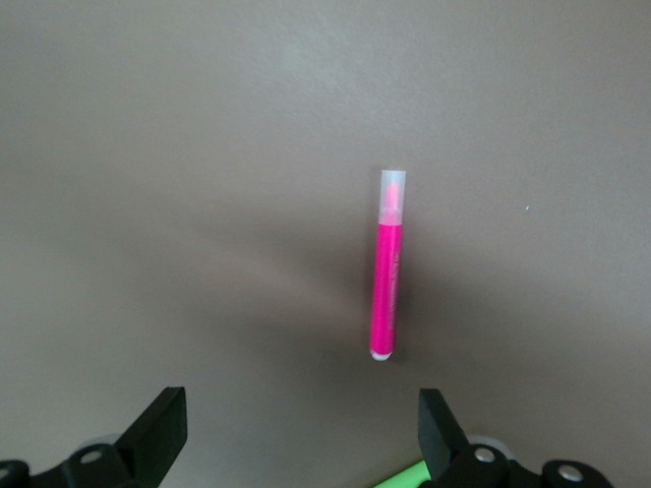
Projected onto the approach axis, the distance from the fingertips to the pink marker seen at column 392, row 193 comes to 0.104 m.
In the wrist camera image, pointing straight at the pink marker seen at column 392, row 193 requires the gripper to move up.
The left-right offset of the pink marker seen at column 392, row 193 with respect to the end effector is 0.052 m right.
